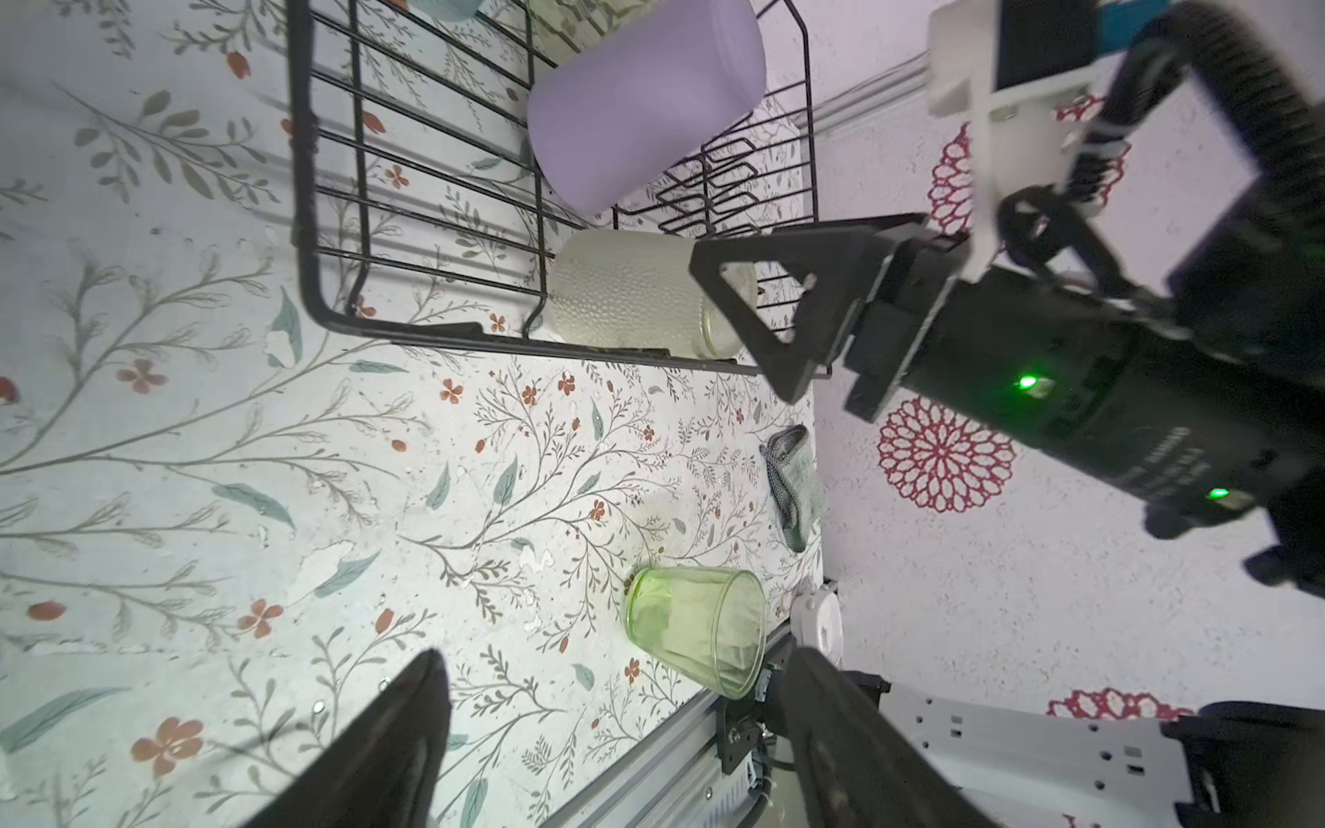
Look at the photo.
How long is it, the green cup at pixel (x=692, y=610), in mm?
110 mm
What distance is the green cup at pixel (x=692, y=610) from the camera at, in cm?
33.2 cm
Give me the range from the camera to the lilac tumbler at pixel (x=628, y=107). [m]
0.258 m
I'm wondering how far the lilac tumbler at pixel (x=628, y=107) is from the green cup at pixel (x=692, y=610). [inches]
12.0 in
